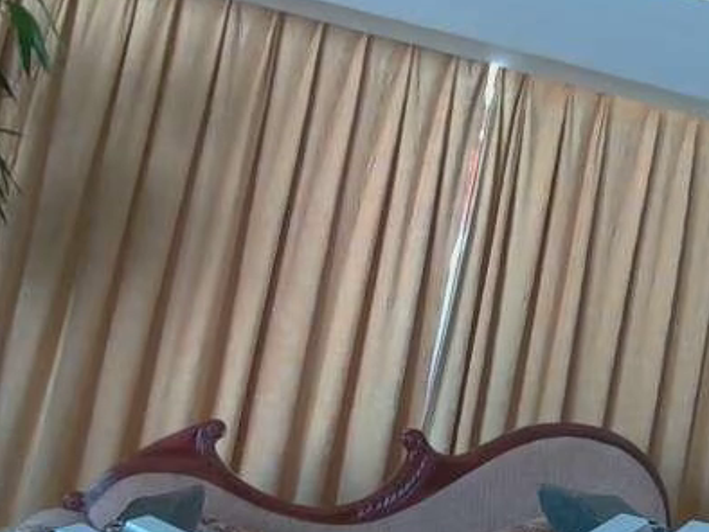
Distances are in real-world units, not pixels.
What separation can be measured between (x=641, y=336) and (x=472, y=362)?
68.5cm

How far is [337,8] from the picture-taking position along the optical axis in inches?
101.95

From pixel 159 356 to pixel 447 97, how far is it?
1.414 m

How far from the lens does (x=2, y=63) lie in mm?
2483

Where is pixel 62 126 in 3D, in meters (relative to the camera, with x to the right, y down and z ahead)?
(-1.017, -0.482, 2.491)

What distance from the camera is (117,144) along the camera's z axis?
8.245 feet

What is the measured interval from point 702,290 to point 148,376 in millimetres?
2124

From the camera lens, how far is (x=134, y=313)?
243.9 cm

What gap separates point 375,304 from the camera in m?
2.572

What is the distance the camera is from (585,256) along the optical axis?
274.2cm

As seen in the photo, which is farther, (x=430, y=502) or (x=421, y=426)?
(x=421, y=426)

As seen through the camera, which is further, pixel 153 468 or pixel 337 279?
pixel 337 279

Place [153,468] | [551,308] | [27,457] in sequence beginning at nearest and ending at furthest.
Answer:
1. [153,468]
2. [27,457]
3. [551,308]

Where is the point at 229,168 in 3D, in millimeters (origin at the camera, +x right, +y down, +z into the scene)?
(-447, -346, 2564)

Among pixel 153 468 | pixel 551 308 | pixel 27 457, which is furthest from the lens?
pixel 551 308

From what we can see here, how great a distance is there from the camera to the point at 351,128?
2647 millimetres

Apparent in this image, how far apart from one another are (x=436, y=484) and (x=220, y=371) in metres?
0.901

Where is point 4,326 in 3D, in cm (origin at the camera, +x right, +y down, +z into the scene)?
(-119.1, 20.4, 236.9)

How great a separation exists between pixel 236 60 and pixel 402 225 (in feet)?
2.765

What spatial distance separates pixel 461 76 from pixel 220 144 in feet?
3.060

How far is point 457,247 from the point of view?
2.634 m

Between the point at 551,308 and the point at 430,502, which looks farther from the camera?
the point at 551,308

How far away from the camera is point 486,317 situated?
8.622ft
